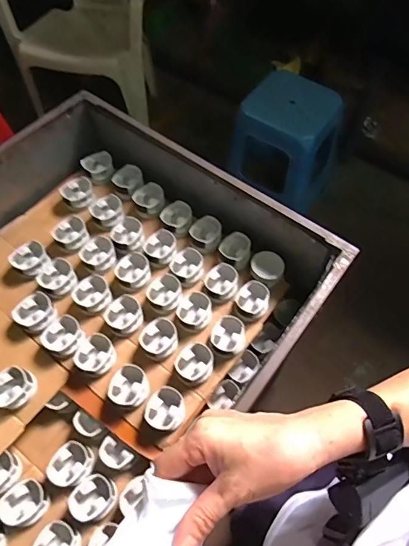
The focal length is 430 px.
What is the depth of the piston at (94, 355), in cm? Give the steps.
Opposite edges: (79, 371), (110, 340)
True size ≈ 9.1 cm
Apparent size = √((110 − 79)² + (371 − 340)²) = 44 px
Distance from the camera = focal length × true size / apparent size = 430 × 9.1 / 44 = 88.9 cm
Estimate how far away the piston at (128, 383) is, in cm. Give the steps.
Opposite edges: (129, 364), (129, 408)
True size ≈ 9.0 cm
Apparent size = 408 − 364 = 44 px
Distance from the camera = focal length × true size / apparent size = 430 × 9.0 / 44 = 88.0 cm
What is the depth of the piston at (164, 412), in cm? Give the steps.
Opposite edges: (164, 386), (164, 432)
True size ≈ 9.1 cm
Apparent size = 432 − 386 = 46 px
Distance from the camera = focal length × true size / apparent size = 430 × 9.1 / 46 = 85.1 cm
